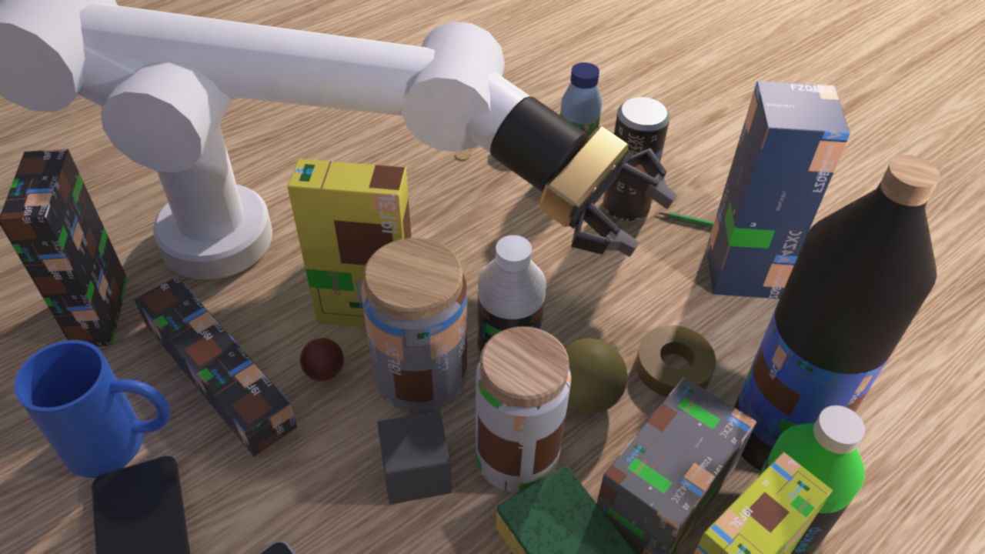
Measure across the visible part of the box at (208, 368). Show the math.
Actual span: about 5.1 cm
Endpoints: (192, 382), (238, 344)
Span in the image = sqrt((238 - 192)^2 + (382 - 344)^2) = 60 px
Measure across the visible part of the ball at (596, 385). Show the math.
Actual span: about 6.3 cm
Endpoints: (595, 339), (598, 413)
Span in the image = sqrt((598 - 595)^2 + (413 - 339)^2) = 74 px
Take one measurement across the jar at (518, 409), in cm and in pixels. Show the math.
Actual span: about 6.9 cm
Endpoints: (475, 409), (565, 409)
Span in the image = 565 - 475 = 90 px
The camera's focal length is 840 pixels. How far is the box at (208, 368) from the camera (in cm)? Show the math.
Depth = focal length * actual span / span in the image = 840 * 5.1 / 60 = 71.4 cm
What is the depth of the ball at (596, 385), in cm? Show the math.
Depth = focal length * actual span / span in the image = 840 * 6.3 / 74 = 71.5 cm
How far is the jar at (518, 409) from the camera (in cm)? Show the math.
Depth = focal length * actual span / span in the image = 840 * 6.9 / 90 = 64.4 cm
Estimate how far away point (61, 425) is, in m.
0.653
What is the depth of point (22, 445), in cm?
73.4
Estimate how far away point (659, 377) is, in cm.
77.2
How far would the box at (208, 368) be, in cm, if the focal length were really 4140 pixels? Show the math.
Depth = focal length * actual span / span in the image = 4140 * 5.1 / 60 = 351.9 cm
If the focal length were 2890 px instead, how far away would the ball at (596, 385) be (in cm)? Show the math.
Depth = focal length * actual span / span in the image = 2890 * 6.3 / 74 = 246.0 cm
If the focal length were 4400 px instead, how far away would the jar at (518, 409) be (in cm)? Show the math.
Depth = focal length * actual span / span in the image = 4400 * 6.9 / 90 = 337.3 cm
